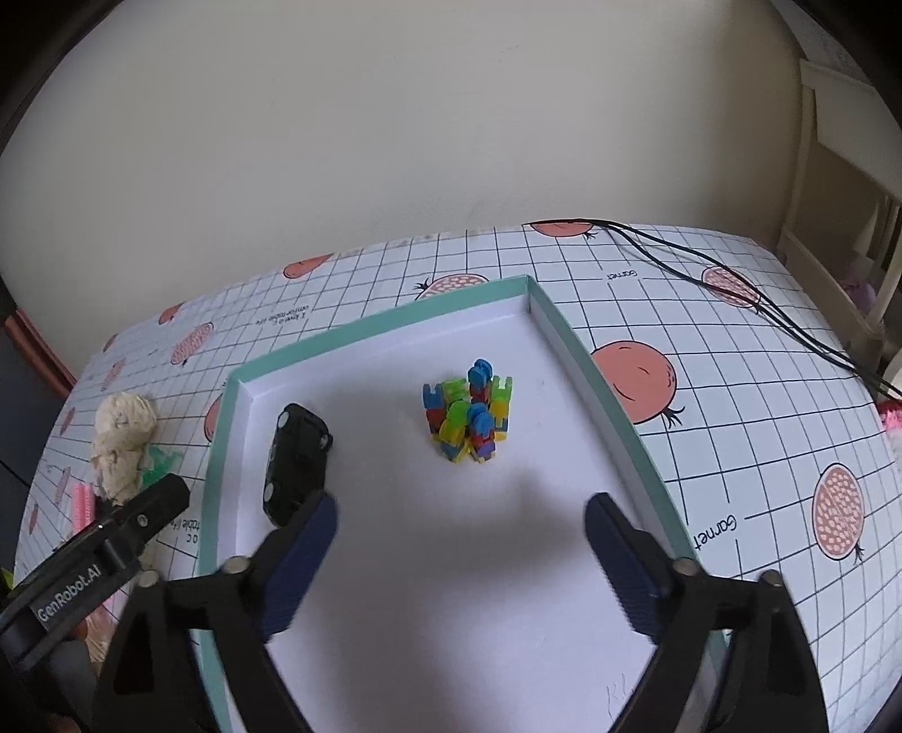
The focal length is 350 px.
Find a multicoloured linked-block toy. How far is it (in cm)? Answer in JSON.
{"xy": [468, 410], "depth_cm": 15.0}
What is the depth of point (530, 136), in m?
0.289
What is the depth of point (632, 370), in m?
0.198
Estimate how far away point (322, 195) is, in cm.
34.6
